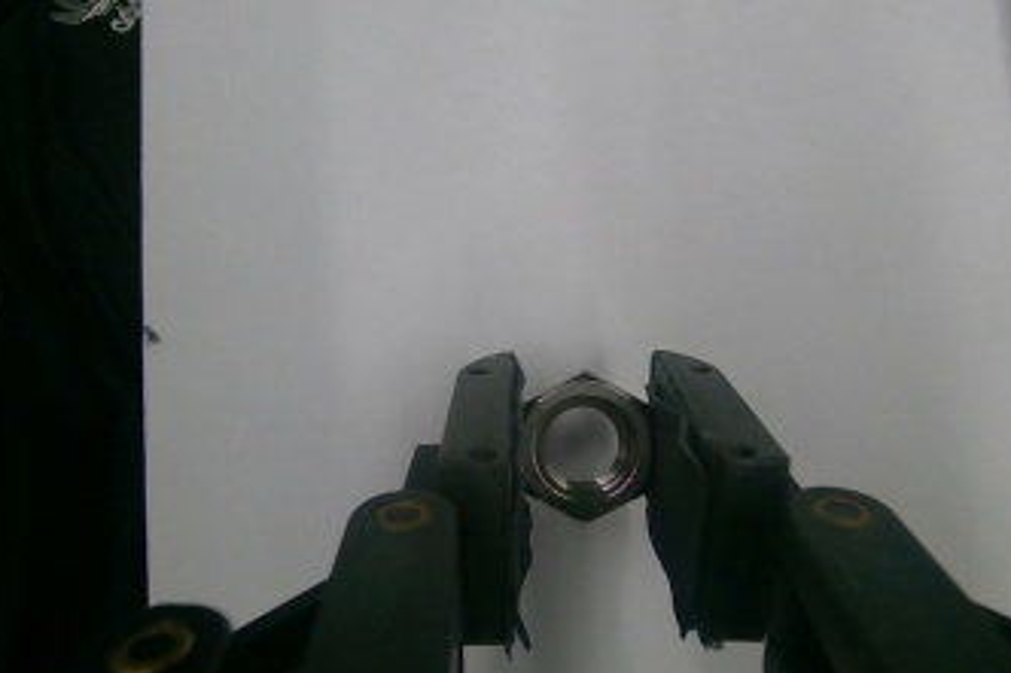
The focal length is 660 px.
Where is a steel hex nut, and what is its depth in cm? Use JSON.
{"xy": [586, 433], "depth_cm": 10.0}
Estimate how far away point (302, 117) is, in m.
0.12
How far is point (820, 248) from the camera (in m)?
0.12
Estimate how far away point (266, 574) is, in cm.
12.0
